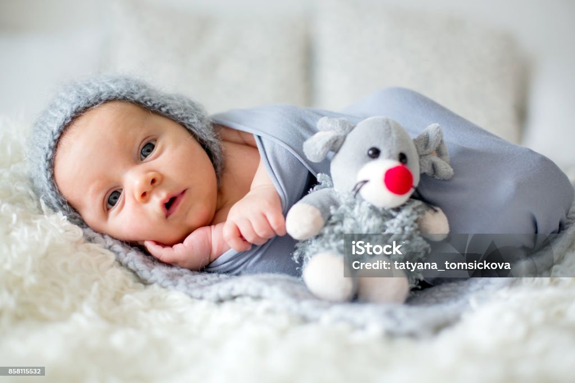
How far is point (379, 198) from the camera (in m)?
0.413
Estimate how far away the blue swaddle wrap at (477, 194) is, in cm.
47.5
